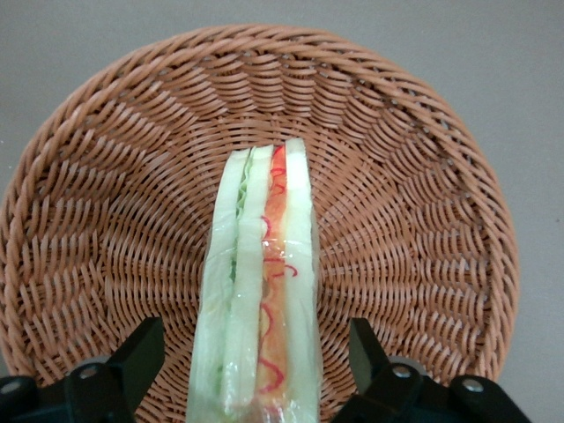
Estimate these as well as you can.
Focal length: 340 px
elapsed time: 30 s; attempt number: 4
Depth reading at the point at <90, 20>, in millimetres? Answer in JSON.
=> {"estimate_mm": 225}
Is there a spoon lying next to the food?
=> No, there is no spoon in view.
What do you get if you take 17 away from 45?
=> Twenty-eight
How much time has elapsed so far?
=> The elapsed time is 30 seconds.
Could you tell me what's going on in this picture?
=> A wrapped, sandwich-like item with pale green and orange-red strips lies in a round brown woven basket, with two black gripper fingers at the bottom edge.
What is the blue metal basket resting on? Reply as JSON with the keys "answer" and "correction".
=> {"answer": "a plain grey surface", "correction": "the basket is brown and woven, not blue metal"}
What is the distance between the camera and the point at <77, 264>, in millimetres? Answer in JSON.
=> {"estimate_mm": 221}
The sandwich at <260, 291> is how far from the point at <525, 383>, in millimetres? Answer in JSON.
=> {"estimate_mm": 248}
In terms of distance from the camera, by what margin does the point at <525, 383> exceed the sandwich at <260, 291>, in millimetres? Answer in JSON.
=> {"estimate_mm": 120}
